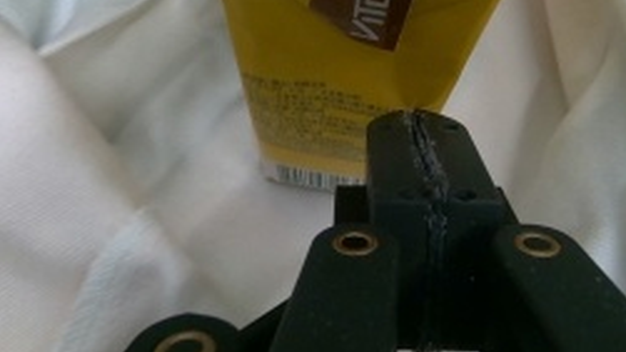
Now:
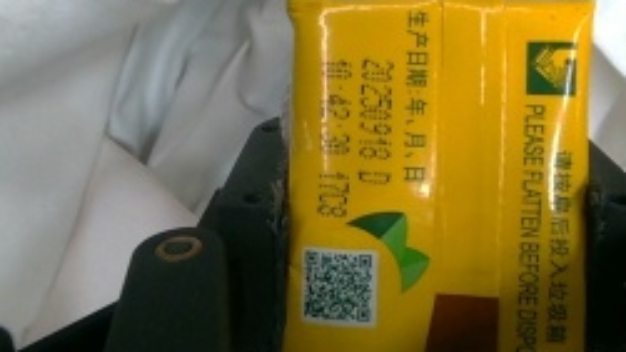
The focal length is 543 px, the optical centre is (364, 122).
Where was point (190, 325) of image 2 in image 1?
on the gripper
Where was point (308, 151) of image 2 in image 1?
moved
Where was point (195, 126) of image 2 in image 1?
[118, 36]
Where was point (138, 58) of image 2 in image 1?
out of view
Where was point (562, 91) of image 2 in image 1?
moved
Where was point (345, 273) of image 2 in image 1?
out of view
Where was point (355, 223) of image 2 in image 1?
out of view
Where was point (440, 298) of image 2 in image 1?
out of view
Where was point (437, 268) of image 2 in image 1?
out of view
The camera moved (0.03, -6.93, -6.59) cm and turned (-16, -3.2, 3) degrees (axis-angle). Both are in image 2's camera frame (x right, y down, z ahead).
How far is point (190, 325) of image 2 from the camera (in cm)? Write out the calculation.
In image 1: it moves with the camera, so can't triangulate
Depth by eye ≈ 5.7 cm
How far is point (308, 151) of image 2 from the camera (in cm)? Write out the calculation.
In image 1: it moved, so can't triangulate
Depth by eye ≈ 7.8 cm
